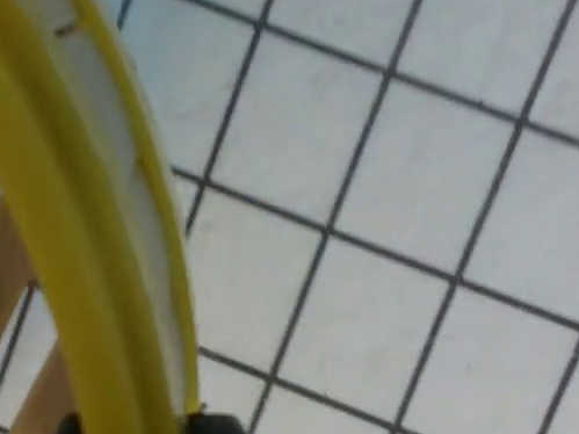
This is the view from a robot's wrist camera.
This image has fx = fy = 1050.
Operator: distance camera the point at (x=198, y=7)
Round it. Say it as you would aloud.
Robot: thirty centimetres
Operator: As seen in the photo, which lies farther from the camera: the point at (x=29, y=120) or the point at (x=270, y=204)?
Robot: the point at (x=270, y=204)
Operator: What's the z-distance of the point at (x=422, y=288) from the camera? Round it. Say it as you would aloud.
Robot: thirty-one centimetres
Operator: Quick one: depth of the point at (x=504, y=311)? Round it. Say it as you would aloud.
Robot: thirty-one centimetres
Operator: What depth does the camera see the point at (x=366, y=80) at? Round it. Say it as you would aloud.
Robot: thirty centimetres
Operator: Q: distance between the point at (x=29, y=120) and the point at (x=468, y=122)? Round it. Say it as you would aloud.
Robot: twenty-four centimetres
